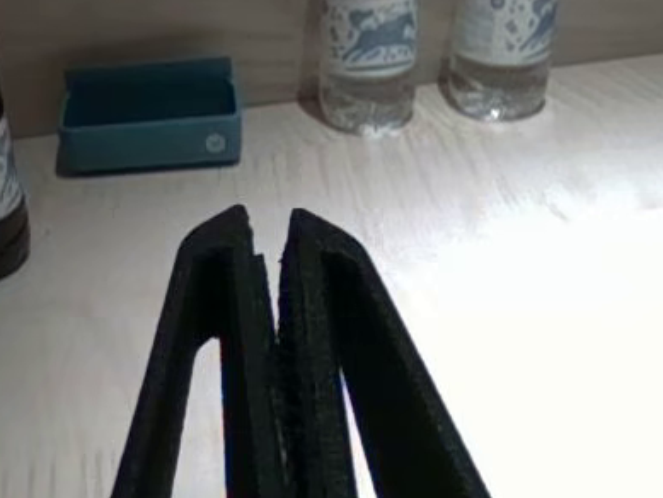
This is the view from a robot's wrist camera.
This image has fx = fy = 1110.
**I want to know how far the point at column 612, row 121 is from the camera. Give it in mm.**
757 mm.

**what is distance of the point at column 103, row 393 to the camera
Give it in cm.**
52.4 cm.

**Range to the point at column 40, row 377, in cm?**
53.2 cm.

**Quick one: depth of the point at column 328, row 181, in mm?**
693 mm.

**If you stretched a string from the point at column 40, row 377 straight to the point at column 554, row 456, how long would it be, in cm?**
24.3 cm.

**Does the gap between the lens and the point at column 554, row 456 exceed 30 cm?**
Yes.

